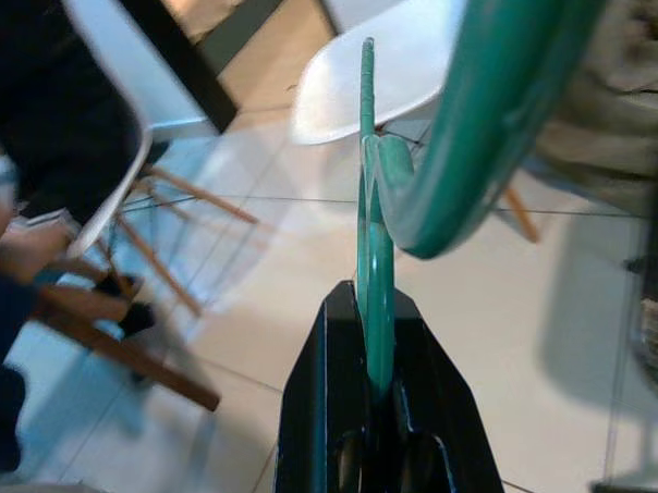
Q1. I need the depth offset of point (x=75, y=247) relative to point (x=302, y=101), please. Report lengths in millimetres. Use a full sentence.
A1. Point (x=75, y=247) is more remote from the camera than point (x=302, y=101) by 222 millimeters.

Q2. Estimate the camera's range to point (x=40, y=239). Report lengths in millimetres. Use a full sentence.
A2. The camera sees point (x=40, y=239) at a depth of 944 millimeters.

Q3. Estimate how far from the lens point (x=592, y=175) is. Report lengths in millimetres. Use a full sentence.
A3. Relative to the camera, point (x=592, y=175) sits at a depth of 800 millimeters.

Q4. If I'm looking through this camera, how far away is point (x=449, y=167), in millimetres? Use a full sentence.
A4. The depth of point (x=449, y=167) is 56 millimeters.

Q5. Say which is nearer to the lens: point (x=509, y=243) or point (x=515, y=62). Use a full sentence.
A5. Between point (x=509, y=243) and point (x=515, y=62), the one closer to the camera is point (x=515, y=62).

Q6. what is distance between point (x=40, y=239) and point (x=515, y=62)
Report lengths in millimetres. Use a full sentence.
A6. Measured point to point, point (x=40, y=239) and point (x=515, y=62) are 1101 millimeters apart.

Q7. If you measured straight from point (x=75, y=247) to point (x=592, y=175) with a ruler, what would you get, in millimetres? Use a full sentence.
A7. Between point (x=75, y=247) and point (x=592, y=175), the distance is 1134 millimeters.

